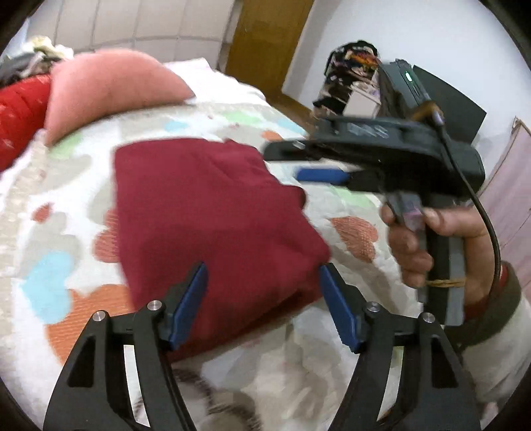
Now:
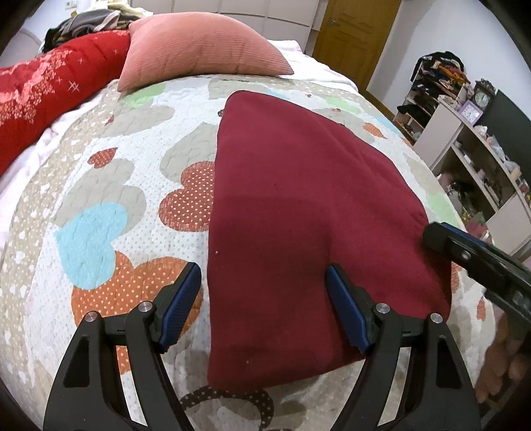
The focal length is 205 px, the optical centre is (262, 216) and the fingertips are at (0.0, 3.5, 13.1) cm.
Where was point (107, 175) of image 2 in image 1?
[48, 229]
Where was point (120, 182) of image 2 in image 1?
[59, 233]
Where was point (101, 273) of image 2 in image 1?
[62, 308]
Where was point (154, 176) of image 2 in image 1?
[83, 223]
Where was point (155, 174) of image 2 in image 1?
[84, 221]
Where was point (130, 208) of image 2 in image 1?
[71, 252]
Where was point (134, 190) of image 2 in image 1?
[71, 238]
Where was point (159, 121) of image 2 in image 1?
[80, 172]
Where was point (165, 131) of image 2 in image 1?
[86, 180]
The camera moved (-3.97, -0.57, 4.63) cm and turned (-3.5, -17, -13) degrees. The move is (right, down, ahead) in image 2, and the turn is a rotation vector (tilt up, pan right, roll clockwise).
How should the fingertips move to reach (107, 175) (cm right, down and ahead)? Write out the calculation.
In image 1: (48, 229)
Lens distortion: too large to triangulate
Estimated depth ≈ 18.2 cm
Right of the camera ≈ -17.8 cm
Down from the camera ≈ -4.7 cm
From the fingertips = (right, down, depth) − fingertips = (-17.8, -4.7, 18.2) − (0.0, 3.5, 13.1) = (-17.8, -8.2, 5.1) cm
If I closed now, would that point be between the fingertips? no
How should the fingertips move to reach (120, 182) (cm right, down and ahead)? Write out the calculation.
In image 1: (59, 233)
Lens distortion: too large to triangulate
Estimated depth ≈ 17.9 cm
Right of the camera ≈ -15.3 cm
Down from the camera ≈ -3.7 cm
From the fingertips = (right, down, depth) − fingertips = (-15.3, -3.7, 17.9) − (0.0, 3.5, 13.1) = (-15.3, -7.2, 4.8) cm
If I closed now, would that point be between the fingertips? no
